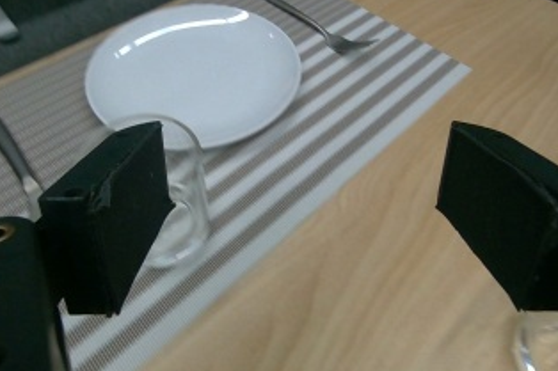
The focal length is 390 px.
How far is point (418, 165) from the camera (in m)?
0.335
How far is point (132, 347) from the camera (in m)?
0.243
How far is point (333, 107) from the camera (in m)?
0.372
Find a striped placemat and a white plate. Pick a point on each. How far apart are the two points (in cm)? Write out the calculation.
Striped placemat: at (368, 98), depth ≈ 38.1 cm
White plate: at (196, 71), depth ≈ 38.6 cm
Difference across the image ≈ 17.4 cm
Depth difference = 38.6 - 38.1 = 0.5 cm
Distance = √(difference across the image² + depth difference²) = √(17.4² + 0.5²) = 17.4 cm
